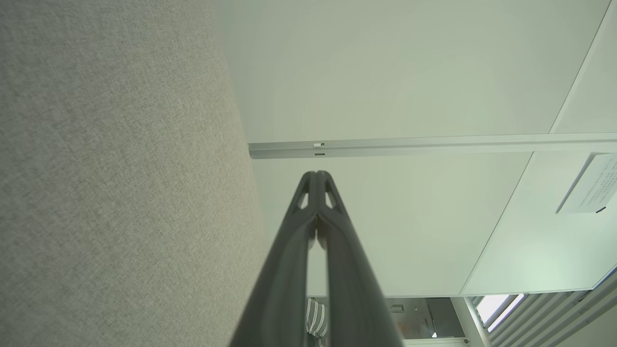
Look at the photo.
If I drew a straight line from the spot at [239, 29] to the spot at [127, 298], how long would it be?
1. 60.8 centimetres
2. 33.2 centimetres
1
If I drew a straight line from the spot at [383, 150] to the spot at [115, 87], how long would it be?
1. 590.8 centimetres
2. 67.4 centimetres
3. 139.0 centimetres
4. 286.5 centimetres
2
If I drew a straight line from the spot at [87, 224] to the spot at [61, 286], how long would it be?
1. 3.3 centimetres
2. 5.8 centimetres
1
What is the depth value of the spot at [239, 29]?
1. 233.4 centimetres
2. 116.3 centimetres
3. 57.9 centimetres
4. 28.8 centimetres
3
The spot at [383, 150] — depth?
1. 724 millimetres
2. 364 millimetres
1
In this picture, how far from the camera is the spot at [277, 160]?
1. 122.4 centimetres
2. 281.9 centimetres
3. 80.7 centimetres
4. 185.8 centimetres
3
